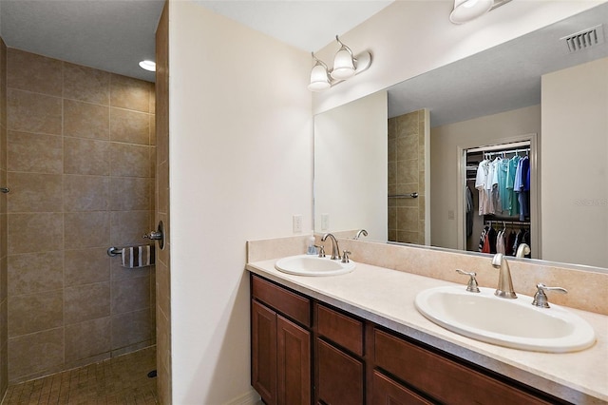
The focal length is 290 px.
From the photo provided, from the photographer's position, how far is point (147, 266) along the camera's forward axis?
8.29ft

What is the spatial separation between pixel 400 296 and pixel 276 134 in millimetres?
1287

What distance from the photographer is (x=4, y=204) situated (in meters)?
1.92

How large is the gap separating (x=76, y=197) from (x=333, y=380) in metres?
2.27

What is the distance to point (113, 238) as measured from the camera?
238cm

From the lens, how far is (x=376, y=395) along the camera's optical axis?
1.04 metres

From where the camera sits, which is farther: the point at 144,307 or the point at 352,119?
the point at 144,307

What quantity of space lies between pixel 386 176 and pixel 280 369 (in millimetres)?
1243

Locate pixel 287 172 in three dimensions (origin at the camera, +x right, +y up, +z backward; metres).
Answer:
(-0.12, 0.21, -2.01)

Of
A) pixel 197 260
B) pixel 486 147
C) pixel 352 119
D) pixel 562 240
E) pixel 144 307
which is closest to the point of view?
pixel 562 240

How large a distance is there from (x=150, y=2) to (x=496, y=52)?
1767 mm

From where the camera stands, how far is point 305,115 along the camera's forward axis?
2.12 meters

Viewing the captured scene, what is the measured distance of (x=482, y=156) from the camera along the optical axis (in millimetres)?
1353

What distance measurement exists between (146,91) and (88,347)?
215 centimetres

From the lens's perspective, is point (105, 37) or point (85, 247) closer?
point (105, 37)

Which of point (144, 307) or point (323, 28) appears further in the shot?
point (144, 307)

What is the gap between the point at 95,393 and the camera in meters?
1.95

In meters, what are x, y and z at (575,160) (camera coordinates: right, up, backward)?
(1.02, 0.16, -1.08)

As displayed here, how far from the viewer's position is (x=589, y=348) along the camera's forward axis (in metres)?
0.76

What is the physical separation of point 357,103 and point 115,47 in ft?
5.62

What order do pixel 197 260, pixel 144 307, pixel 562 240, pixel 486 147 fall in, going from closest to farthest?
pixel 562 240 < pixel 486 147 < pixel 197 260 < pixel 144 307

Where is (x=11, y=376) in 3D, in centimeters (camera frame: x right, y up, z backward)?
(-202, -121, -200)

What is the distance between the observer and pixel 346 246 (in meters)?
1.93
